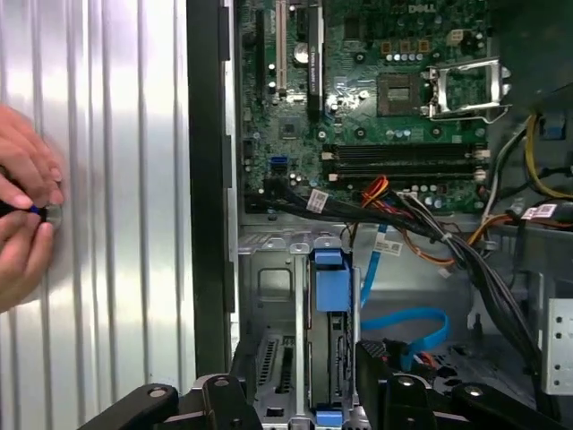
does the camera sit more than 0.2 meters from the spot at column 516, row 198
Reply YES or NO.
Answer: YES
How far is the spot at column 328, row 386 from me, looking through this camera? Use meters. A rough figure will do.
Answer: 0.23
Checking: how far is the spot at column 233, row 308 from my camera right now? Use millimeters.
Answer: 218
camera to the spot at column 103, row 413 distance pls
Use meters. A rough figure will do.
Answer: 0.09
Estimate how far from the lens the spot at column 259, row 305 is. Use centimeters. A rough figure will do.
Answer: 38
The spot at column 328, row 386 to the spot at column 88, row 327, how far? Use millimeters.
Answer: 303
